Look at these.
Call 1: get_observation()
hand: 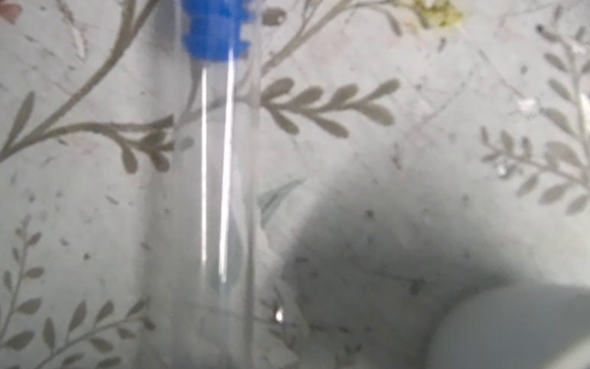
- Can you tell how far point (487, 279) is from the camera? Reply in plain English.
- The estimated depth of point (487, 279) from the camera is 107 mm.
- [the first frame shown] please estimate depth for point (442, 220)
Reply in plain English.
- The camera is separated from point (442, 220) by 104 mm.
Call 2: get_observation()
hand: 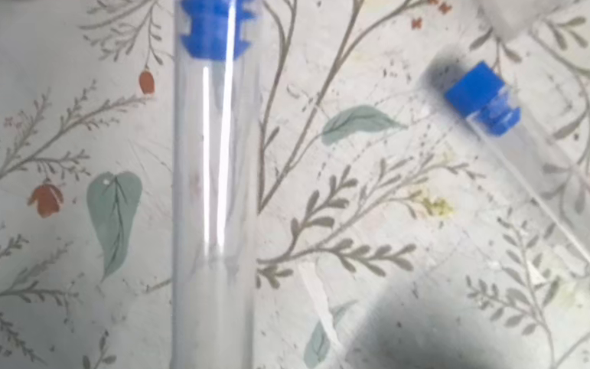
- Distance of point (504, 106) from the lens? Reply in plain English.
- From the lens, point (504, 106) is about 170 mm away.
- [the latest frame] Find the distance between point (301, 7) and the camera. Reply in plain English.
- As far as I can tell, point (301, 7) is 182 mm from the camera.
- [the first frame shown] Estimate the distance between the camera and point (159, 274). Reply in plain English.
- Point (159, 274) is at a depth of 98 mm.
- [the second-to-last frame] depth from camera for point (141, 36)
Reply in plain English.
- The distance between the lens and point (141, 36) is 92 mm.
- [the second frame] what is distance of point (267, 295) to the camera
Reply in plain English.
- The camera is separated from point (267, 295) by 173 mm.
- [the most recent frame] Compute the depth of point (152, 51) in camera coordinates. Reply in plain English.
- Relative to the camera, point (152, 51) sits at a depth of 178 mm.
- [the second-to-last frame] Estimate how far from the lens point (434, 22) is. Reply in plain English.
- Relative to the camera, point (434, 22) sits at a depth of 100 mm.
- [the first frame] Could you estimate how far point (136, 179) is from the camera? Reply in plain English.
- The estimated depth of point (136, 179) from the camera is 95 mm.
